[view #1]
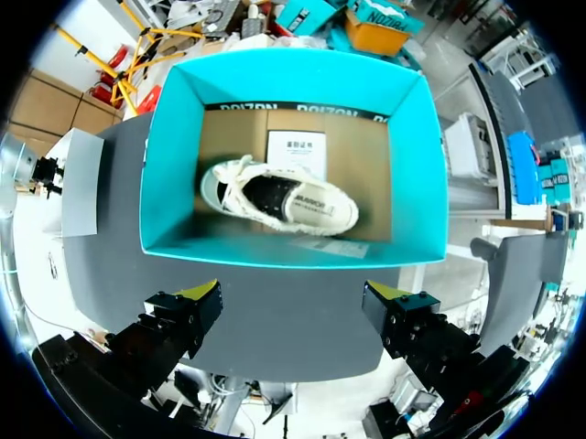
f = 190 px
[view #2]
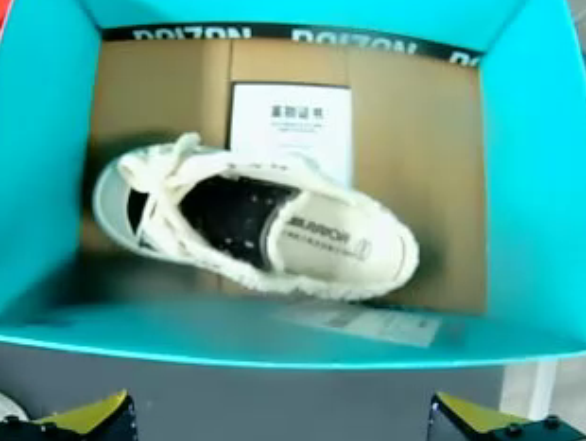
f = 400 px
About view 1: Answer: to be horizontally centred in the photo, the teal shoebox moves right.
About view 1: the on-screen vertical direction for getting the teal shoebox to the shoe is down
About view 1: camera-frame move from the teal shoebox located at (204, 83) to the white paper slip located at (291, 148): 149 millimeters right, 104 millimeters down and 97 millimeters forward
